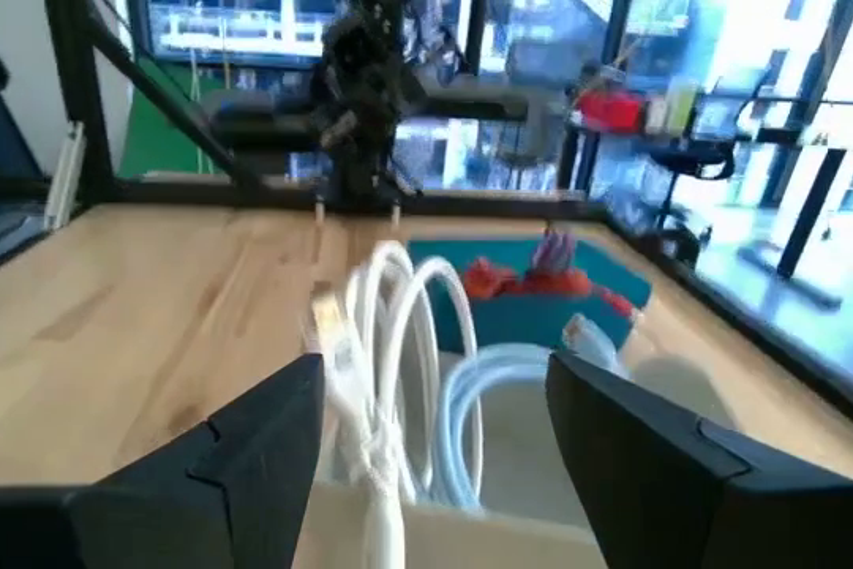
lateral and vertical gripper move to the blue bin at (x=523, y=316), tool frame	3 inches to the right / 4 inches down.
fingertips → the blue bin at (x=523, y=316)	11 inches.
